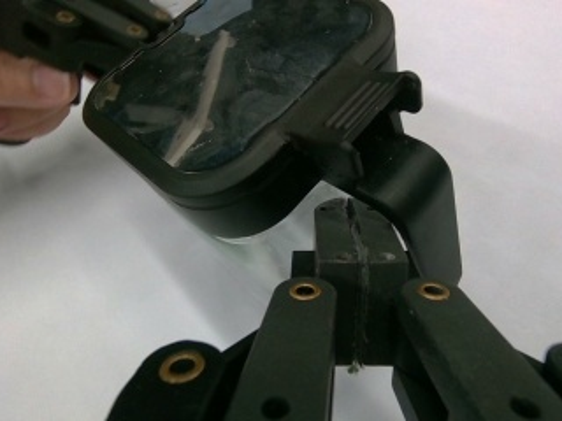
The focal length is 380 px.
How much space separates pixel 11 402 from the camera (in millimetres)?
171

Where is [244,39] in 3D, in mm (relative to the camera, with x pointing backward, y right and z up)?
(-104, -10, 46)

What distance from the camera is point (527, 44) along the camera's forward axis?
7.30 inches

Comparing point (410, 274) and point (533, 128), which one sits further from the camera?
point (533, 128)

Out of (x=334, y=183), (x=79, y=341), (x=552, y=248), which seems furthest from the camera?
(x=79, y=341)

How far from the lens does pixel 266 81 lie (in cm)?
9.2

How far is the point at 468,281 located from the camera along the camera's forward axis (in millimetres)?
134

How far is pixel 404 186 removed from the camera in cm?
8.0

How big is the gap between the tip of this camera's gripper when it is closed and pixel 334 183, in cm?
3.6

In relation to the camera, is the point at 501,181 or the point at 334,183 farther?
the point at 501,181

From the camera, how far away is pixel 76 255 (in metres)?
0.207

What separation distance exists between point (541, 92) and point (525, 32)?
4.7 cm

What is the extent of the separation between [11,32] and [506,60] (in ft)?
0.712

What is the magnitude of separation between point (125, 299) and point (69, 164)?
0.120 m

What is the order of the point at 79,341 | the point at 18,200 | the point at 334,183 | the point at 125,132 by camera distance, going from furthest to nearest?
the point at 18,200 > the point at 79,341 > the point at 125,132 > the point at 334,183

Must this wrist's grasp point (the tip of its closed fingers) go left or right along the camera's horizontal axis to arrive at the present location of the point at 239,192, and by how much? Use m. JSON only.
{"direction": "left", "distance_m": 0.028}

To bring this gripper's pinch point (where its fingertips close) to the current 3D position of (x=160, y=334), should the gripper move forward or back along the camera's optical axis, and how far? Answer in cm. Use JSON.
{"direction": "forward", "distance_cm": 5.4}

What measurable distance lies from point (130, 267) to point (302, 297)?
144 millimetres

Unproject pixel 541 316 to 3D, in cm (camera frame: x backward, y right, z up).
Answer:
(-12.0, 8.7, -3.6)

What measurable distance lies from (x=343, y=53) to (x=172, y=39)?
57mm

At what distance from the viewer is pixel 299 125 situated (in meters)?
0.079

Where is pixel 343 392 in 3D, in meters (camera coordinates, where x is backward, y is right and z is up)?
(-0.129, 0.021, -0.062)

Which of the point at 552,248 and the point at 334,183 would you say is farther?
the point at 552,248

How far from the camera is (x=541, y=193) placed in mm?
142

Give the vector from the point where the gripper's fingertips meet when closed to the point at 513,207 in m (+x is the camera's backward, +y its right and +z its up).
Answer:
(-0.031, 0.073, 0.007)

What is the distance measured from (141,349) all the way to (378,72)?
0.145 meters

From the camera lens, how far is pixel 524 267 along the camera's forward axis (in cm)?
12.9
